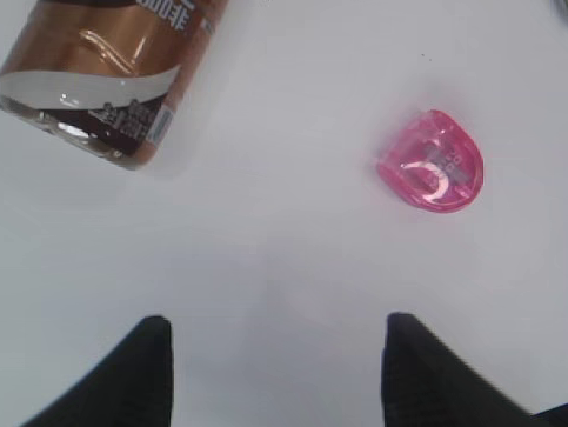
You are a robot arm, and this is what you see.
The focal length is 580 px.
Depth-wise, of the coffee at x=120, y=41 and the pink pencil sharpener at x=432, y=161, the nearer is the coffee.
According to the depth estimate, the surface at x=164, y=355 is 10.9 centimetres from the camera.
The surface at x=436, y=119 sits 24.5 centimetres from the camera.
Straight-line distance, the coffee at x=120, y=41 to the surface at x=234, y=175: 8.4 centimetres.
